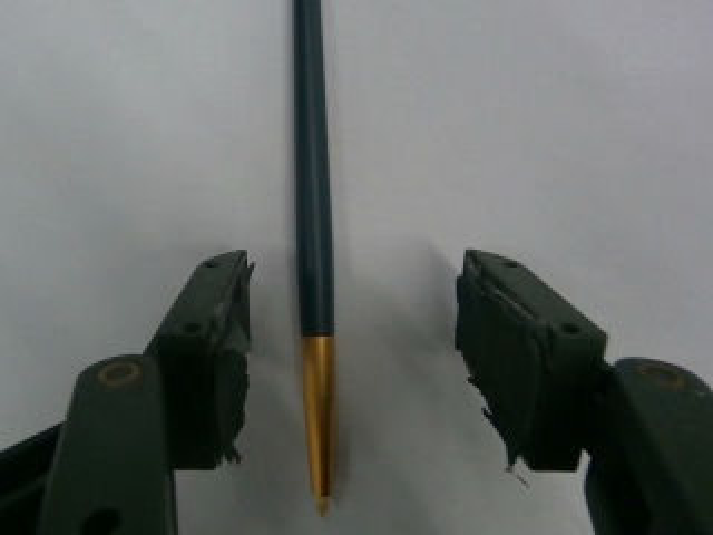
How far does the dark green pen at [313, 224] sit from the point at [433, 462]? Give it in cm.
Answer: 6.3
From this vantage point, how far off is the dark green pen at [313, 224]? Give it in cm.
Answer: 10.9
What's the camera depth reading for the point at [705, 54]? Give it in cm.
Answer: 12.2
